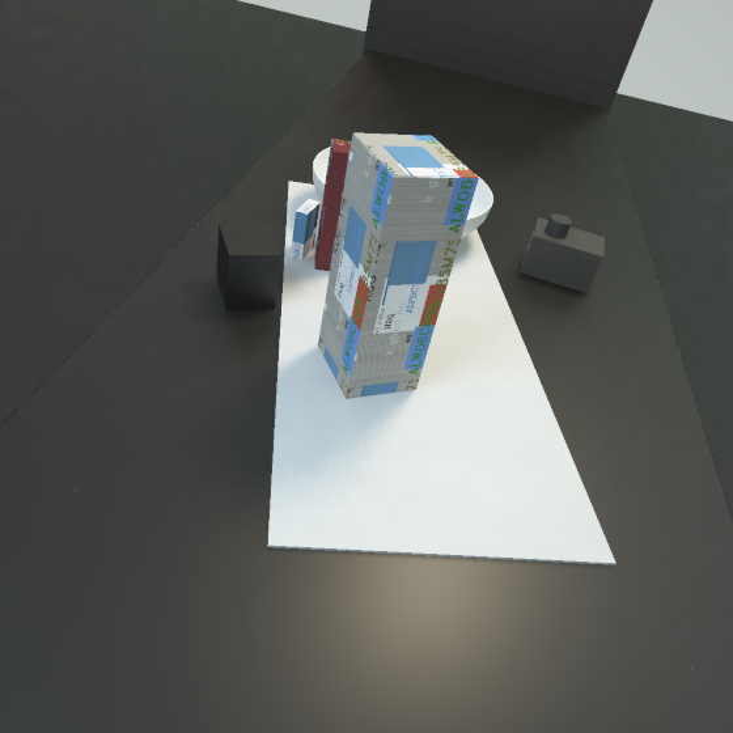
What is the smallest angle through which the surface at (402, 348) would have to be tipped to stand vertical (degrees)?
About 0 degrees

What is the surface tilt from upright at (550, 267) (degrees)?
About 0 degrees

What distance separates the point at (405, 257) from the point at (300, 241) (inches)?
About 9.1 in

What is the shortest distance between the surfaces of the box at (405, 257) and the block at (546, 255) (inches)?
About 9.0 in

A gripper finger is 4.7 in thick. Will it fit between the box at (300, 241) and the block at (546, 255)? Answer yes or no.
Yes

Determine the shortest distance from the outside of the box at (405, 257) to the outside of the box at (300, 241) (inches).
About 5.3 in

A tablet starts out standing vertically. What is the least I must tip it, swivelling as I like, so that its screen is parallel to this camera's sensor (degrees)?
About 38 degrees

